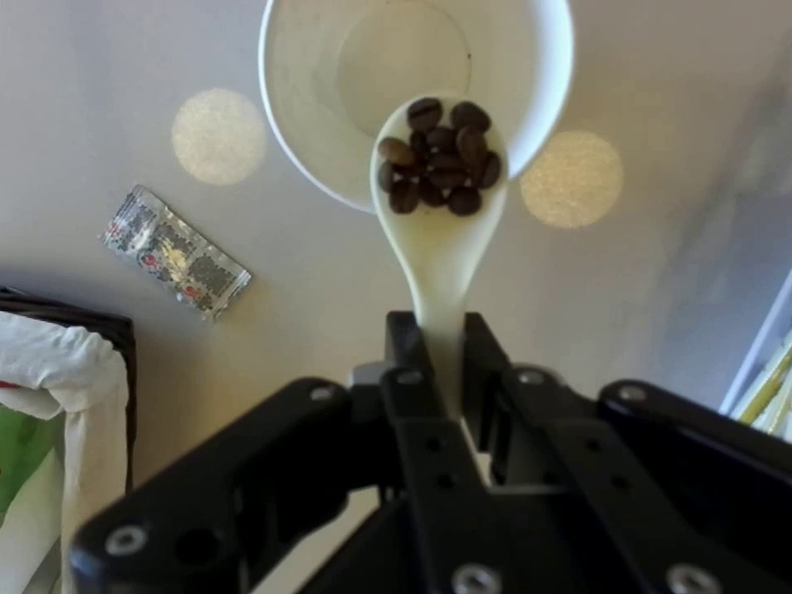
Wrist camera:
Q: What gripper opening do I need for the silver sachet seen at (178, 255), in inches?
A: 1.3
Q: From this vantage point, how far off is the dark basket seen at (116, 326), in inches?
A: 12.2
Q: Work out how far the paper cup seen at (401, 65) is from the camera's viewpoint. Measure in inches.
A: 10.7
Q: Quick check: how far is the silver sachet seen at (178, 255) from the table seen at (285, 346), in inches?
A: 2.9
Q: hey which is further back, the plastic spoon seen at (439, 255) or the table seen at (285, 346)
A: table
